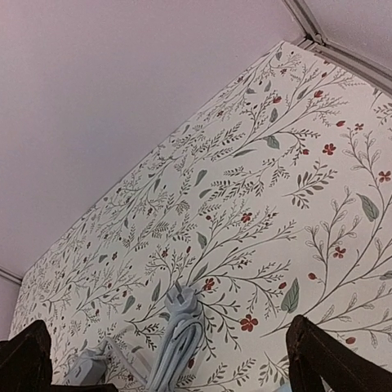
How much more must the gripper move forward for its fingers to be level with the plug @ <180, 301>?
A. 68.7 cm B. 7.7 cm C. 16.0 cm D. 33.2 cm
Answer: C. 16.0 cm
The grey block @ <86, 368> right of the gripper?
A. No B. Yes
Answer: A. No
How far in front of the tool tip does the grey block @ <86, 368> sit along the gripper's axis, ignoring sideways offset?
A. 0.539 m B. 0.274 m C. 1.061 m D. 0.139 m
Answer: D. 0.139 m
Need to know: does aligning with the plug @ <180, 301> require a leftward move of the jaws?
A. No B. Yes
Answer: A. No
